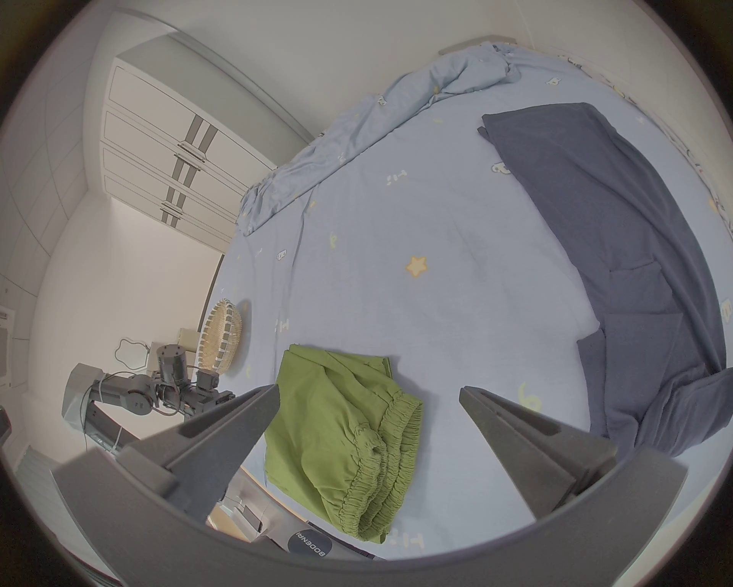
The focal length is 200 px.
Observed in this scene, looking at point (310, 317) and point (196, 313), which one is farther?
point (196, 313)

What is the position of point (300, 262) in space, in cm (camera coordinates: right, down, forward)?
(-16.8, -8.1, 49.5)

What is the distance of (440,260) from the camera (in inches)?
10.82

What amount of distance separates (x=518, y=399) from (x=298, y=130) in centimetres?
196.0

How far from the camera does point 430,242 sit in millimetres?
294

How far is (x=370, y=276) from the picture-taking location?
1.121 ft

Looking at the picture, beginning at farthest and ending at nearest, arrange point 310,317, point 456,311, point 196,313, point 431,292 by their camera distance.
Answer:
point 196,313
point 310,317
point 431,292
point 456,311

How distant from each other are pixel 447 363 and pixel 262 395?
20.8 centimetres

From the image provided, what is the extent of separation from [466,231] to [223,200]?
6.152 feet

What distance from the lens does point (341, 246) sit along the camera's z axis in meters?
0.419

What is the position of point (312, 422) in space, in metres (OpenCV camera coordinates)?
(-0.081, 0.195, 0.264)

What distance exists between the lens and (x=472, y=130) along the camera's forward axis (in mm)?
320

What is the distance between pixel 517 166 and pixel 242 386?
0.788m

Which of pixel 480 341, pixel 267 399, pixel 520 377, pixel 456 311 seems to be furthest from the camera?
pixel 456 311

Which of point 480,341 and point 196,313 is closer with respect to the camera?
point 480,341

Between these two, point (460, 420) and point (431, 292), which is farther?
point (431, 292)

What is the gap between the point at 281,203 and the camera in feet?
2.474

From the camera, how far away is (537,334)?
0.171 m

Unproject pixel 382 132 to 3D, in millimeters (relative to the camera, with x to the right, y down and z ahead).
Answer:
(53, -496, 502)

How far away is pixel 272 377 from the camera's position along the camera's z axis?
405 mm

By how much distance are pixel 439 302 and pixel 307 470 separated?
0.304 meters

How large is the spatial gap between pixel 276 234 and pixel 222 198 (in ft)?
4.039

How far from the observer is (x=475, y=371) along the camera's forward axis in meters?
0.198
